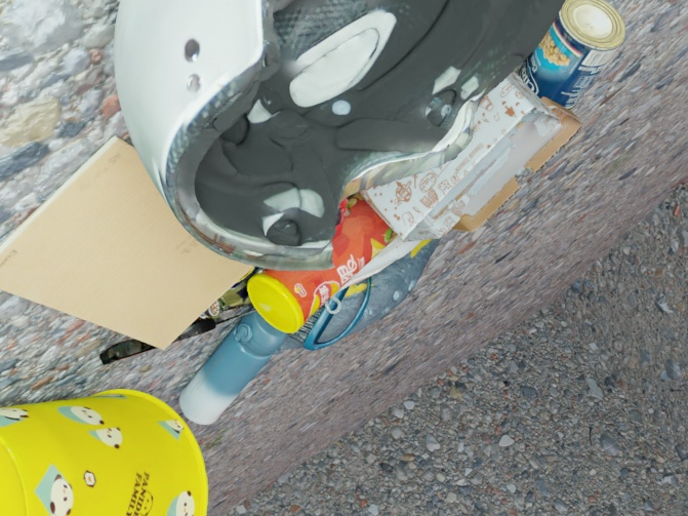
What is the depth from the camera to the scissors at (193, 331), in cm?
104.0
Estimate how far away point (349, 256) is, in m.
0.97
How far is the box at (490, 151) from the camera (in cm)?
95.6
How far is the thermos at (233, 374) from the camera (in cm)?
124.2
